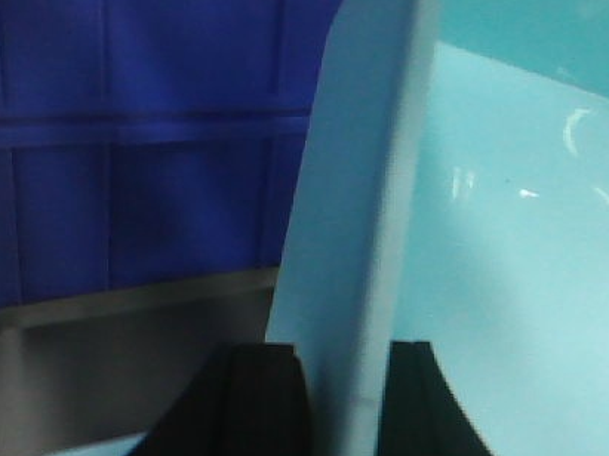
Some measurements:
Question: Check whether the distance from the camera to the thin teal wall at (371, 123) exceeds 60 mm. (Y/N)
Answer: Y

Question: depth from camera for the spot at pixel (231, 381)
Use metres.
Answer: Along the camera's viewing axis, the spot at pixel (231, 381) is 0.100 m out.

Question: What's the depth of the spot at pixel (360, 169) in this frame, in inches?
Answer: Seen from the camera, the spot at pixel (360, 169) lies at a depth of 5.1 in.

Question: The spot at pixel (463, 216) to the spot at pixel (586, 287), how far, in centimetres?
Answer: The distance of the spot at pixel (463, 216) from the spot at pixel (586, 287) is about 4.4 cm.

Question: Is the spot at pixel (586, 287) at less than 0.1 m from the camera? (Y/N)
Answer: N

